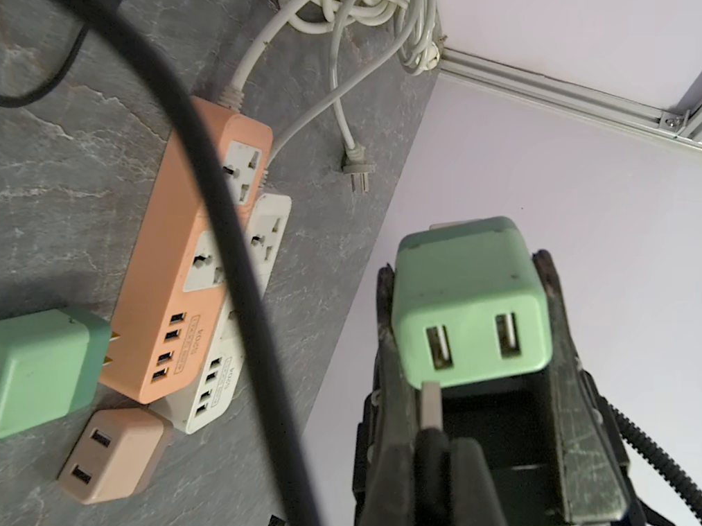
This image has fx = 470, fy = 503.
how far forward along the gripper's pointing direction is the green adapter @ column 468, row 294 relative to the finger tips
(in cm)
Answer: 2.4 centimeters.
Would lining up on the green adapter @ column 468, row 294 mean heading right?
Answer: Yes.
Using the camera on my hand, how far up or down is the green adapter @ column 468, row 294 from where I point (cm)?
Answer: Up 2.3 centimeters.
